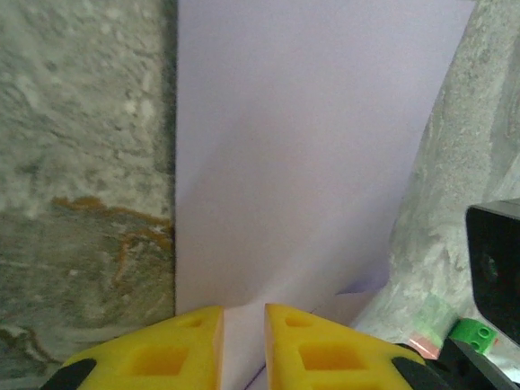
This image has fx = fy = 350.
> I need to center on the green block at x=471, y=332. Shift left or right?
right
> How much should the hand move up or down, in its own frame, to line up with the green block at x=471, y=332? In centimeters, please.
down: 18.6 cm
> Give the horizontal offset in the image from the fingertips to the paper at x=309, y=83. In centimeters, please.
right: 1.5 cm
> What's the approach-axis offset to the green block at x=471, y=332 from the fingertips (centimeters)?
16.9 cm
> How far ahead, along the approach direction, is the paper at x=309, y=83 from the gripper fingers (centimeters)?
1.3 cm
